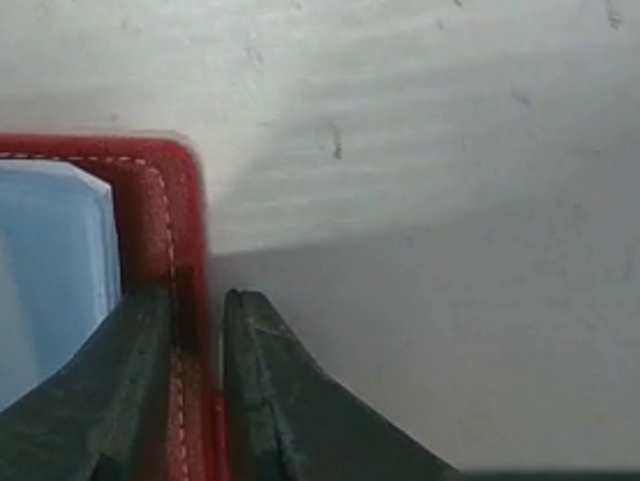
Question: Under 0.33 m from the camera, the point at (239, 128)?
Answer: yes

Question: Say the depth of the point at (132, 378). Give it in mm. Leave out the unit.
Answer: 105

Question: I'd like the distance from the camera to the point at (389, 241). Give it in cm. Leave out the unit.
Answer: 14.1

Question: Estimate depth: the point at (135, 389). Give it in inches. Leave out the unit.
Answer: 4.0

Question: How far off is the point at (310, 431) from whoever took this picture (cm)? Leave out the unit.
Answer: 9.1

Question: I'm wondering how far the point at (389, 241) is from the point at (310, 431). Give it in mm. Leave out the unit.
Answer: 54

